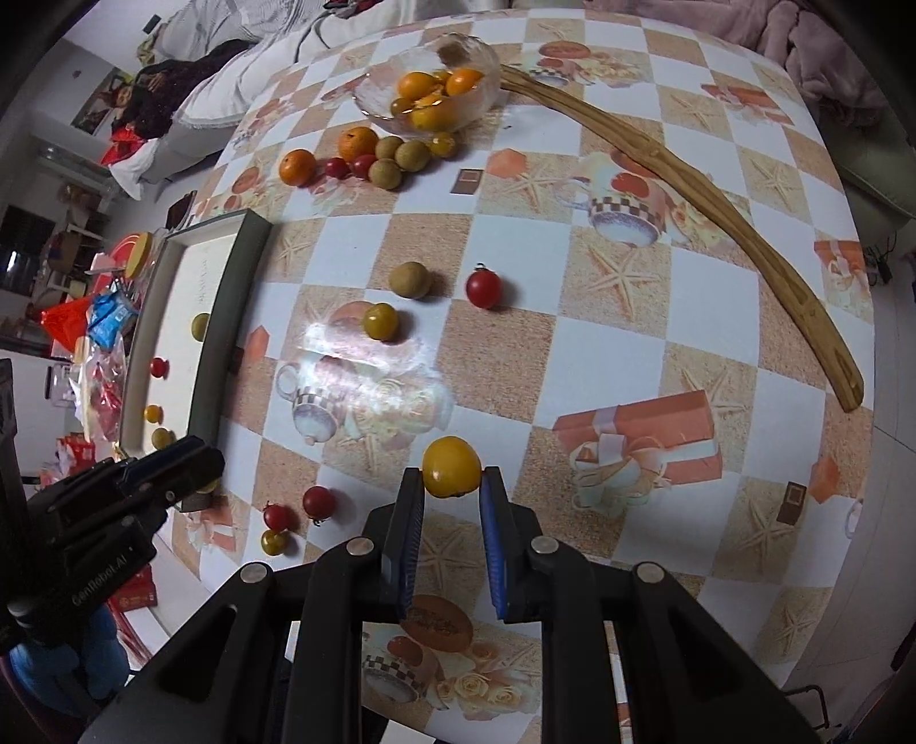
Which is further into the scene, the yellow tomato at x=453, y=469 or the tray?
Probably the tray.

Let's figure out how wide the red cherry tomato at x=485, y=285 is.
Just about 2.1 centimetres.

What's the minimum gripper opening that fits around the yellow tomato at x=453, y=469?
Best guess: 2.0 centimetres.

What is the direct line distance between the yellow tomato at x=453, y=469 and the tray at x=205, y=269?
I get 38.2 centimetres.

